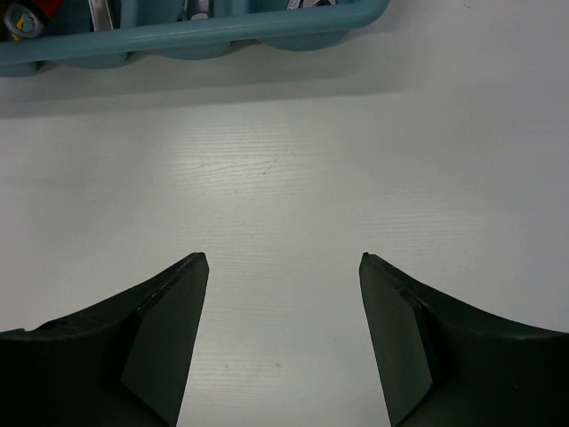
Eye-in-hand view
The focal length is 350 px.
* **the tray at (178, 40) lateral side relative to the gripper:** Left.
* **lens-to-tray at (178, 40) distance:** 30.4cm.
